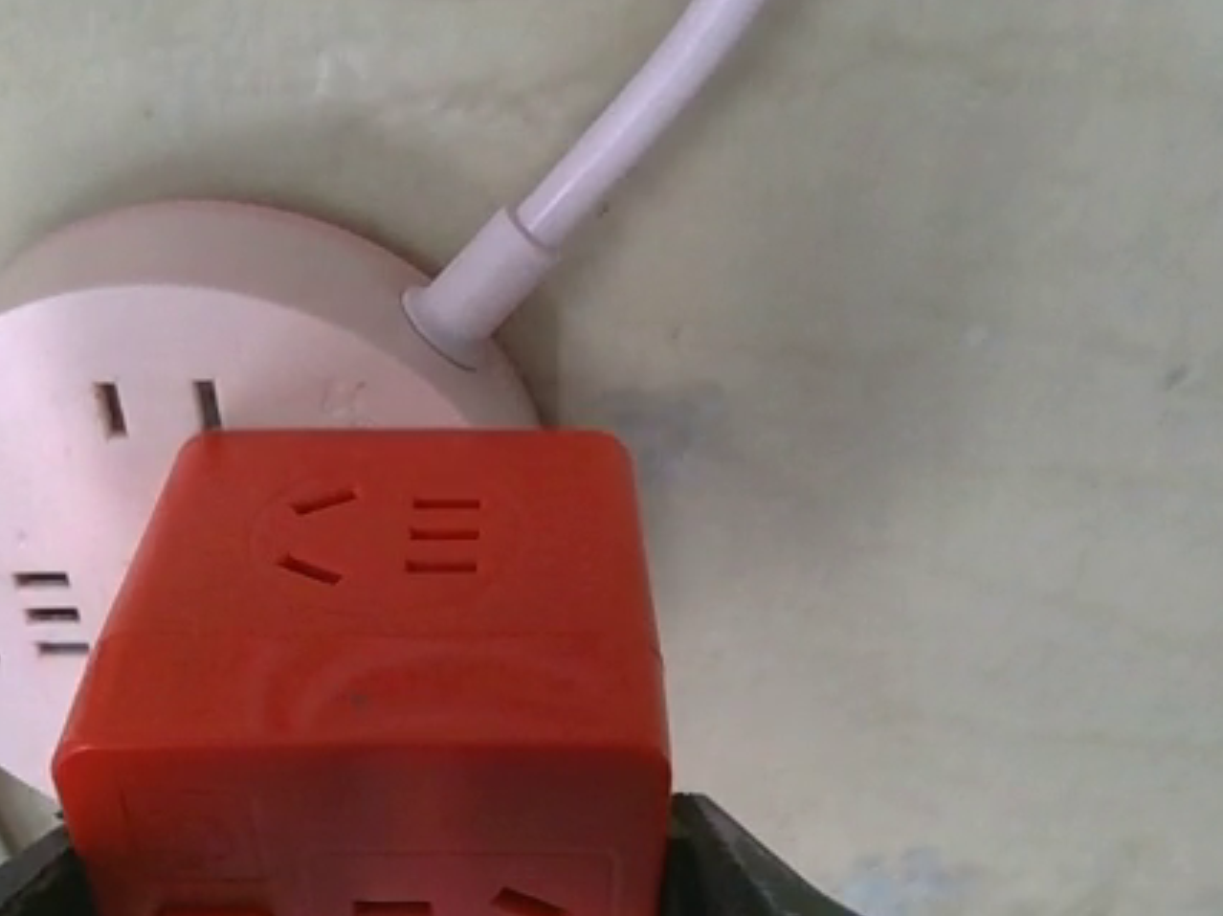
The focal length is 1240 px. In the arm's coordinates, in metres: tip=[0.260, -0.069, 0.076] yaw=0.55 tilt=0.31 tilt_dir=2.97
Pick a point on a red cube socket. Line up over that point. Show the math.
Red cube socket: pixel (366, 773)
Spot straight below the gripper: (406, 816)
Offset right in the picture ≈ 0.003 m
Offset up in the picture ≈ 0.028 m
Picture right, in the arm's axes = (cos(yaw), sin(yaw)) = (cos(0.55), sin(0.55)) = (0.853, 0.523)
Picture up, in the arm's axes = (-sin(yaw), cos(yaw)) = (-0.523, 0.853)
Move = offset right * picture right + offset up * picture up = 0.003 * (0.853, 0.523) + 0.028 * (-0.523, 0.853) = (-0.012, 0.025) m
Target = tip + move = (0.260, -0.069) + (-0.012, 0.025) = (0.248, -0.044) m
Distance to move = sqrt((-0.012)^2 + 0.025^2) = 0.028 m
Lined up to begin with (within 0.02 m)? 0.028 >= 0.02, so no
